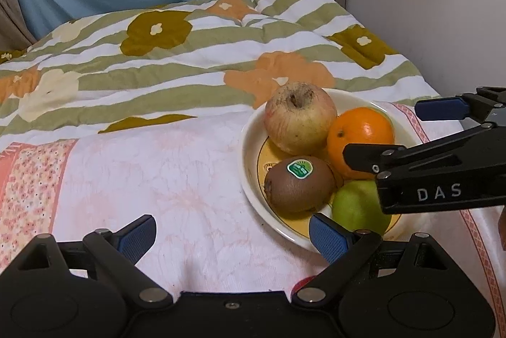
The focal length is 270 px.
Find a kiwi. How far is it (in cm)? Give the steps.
Pixel: (300, 183)
Edge pixels: (264, 191), (333, 176)
Size in the image = sqrt((333 - 264)^2 + (191 - 176)^2) = 71 px
Actual size ≈ 6.0 cm
Distance = focal length * actual size / size in the image = 270 * 6.0 / 71 = 22.8 cm
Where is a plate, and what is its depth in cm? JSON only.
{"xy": [259, 154], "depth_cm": 27.1}
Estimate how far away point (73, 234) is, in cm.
22.9
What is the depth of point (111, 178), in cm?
27.1
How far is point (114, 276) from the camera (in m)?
0.068
